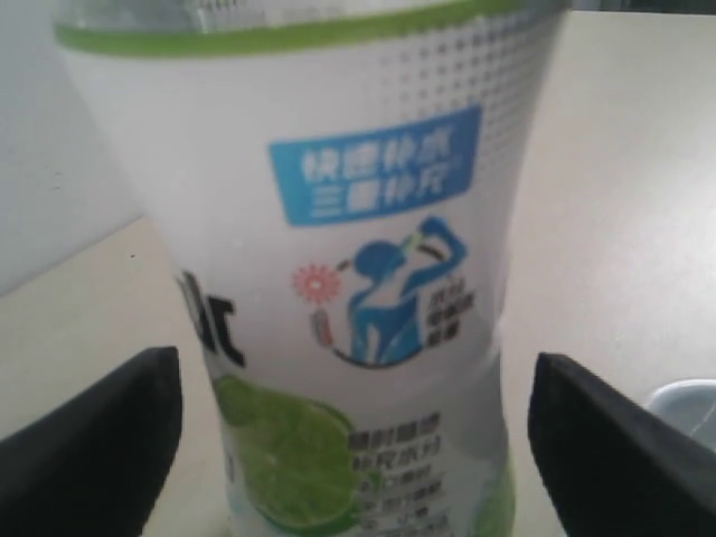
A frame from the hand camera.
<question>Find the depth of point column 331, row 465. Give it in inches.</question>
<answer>It's about 3.6 inches away.</answer>
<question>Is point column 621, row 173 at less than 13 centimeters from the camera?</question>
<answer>No</answer>
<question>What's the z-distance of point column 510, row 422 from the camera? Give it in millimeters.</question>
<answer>Around 179 millimeters.</answer>
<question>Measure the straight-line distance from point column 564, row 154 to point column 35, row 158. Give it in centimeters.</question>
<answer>Around 28.8 centimeters.</answer>
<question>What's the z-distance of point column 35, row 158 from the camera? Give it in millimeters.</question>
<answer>Around 262 millimeters.</answer>
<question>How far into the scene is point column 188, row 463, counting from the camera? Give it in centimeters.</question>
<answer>It's 17.7 centimeters away.</answer>
